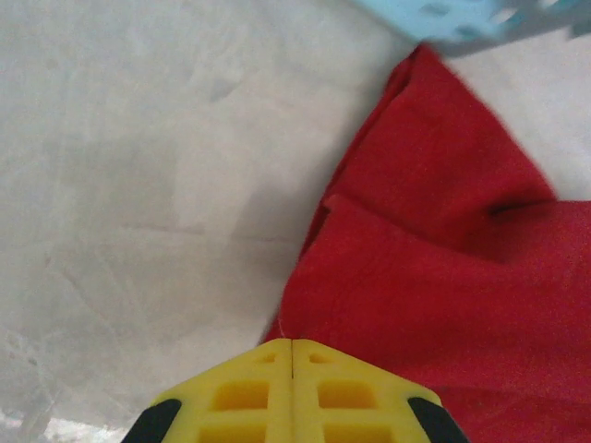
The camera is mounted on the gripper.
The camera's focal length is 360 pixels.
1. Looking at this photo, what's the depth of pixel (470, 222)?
Roughly 0.159 m from the viewpoint.
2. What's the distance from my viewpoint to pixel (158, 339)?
Close to 0.118 m.
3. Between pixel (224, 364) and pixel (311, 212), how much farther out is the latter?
Pixel (311, 212) sits 0.059 m further back.
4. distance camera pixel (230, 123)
Pixel (230, 123) sits about 0.119 m away.
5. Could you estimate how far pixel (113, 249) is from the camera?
Roughly 0.109 m from the viewpoint.
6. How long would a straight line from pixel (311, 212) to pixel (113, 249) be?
0.068 m or so.
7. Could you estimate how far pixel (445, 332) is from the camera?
The camera is 0.147 m from pixel (445, 332).
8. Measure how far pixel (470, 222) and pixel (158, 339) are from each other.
Approximately 0.134 m.
